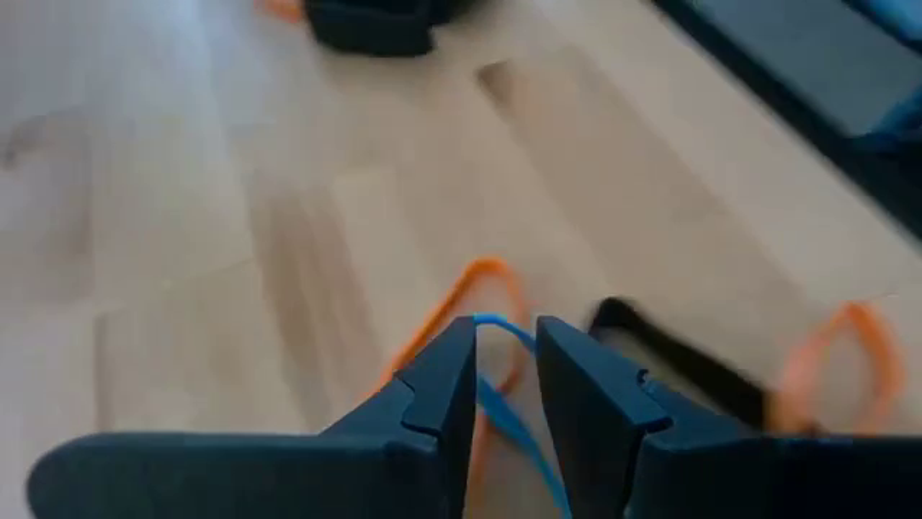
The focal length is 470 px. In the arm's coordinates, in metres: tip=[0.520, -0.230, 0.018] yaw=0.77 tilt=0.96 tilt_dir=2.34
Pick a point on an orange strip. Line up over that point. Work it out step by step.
Orange strip: pixel (487, 265)
Spot straight below the gripper: (504, 370)
Gap right in the picture: about -0.004 m
Gap up in the picture: about 0.032 m
Picture right, in the arm's axes = (cos(yaw), sin(yaw)) = (cos(0.77), sin(0.77)) = (0.718, 0.696)
Picture up, in the arm's axes = (-sin(yaw), cos(yaw)) = (-0.696, 0.718)
Move = gap right * picture right + gap up * picture up = -0.004 * (0.718, 0.696) + 0.032 * (-0.696, 0.718) = (-0.025, 0.020) m
New position = tip + move = (0.520, -0.230) + (-0.025, 0.020) = (0.495, -0.210) m
Length of the move = sqrt((-0.025)^2 + 0.020^2) = 0.032 m
Lined up already (within 0.02 m)? 0.032 >= 0.02, so no
